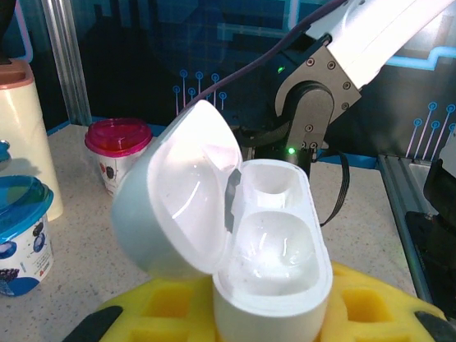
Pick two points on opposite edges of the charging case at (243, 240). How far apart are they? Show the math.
Actual span ≈ 4.1 cm
Opposite edges: (147, 150), (323, 315)
Span in the image = √((323 - 147)² + (315 - 150)²) = 241 px
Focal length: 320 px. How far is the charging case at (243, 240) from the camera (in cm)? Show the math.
Depth = focal length · actual span / span in the image = 320 · 4.1 / 241 = 5.4 cm
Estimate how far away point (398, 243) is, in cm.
47.1
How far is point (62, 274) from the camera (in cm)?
37.8
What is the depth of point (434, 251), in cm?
42.4
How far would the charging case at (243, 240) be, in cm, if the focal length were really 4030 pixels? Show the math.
Depth = focal length · actual span / span in the image = 4030 · 4.1 / 241 = 68.6 cm
